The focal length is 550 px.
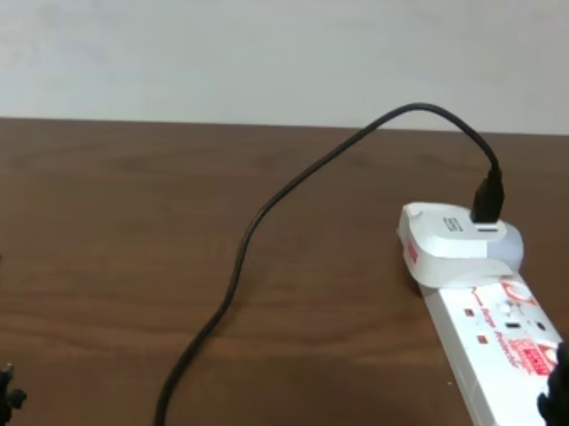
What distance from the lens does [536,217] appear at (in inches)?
18.78

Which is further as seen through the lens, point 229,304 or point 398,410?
point 229,304

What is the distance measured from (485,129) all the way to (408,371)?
40.5 cm

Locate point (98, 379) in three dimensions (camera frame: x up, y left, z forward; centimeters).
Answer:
(-9.4, 10.5, 30.3)

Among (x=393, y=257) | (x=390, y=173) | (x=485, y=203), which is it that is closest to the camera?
(x=485, y=203)

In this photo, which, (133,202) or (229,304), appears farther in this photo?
(133,202)

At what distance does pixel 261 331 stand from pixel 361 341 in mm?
63

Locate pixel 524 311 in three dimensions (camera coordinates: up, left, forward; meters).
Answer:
(-0.060, -0.146, 0.337)

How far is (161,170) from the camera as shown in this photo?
51.7 cm

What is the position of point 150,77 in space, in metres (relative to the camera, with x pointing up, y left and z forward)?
(0.147, 0.147, 0.586)

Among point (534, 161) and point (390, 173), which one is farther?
point (534, 161)

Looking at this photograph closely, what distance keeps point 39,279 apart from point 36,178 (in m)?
0.154

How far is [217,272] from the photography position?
0.391 metres

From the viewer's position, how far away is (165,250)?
0.409 m

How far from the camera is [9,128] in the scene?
583mm

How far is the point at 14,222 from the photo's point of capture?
0.432m

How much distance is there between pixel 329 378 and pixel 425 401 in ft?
0.176

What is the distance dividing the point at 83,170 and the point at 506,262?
375mm

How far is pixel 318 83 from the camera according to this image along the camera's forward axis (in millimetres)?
601

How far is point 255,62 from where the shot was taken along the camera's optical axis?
0.585 metres

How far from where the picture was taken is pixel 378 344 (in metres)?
0.339

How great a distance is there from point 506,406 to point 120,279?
25.3 centimetres

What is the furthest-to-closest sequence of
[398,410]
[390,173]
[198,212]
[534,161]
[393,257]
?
[534,161], [390,173], [198,212], [393,257], [398,410]
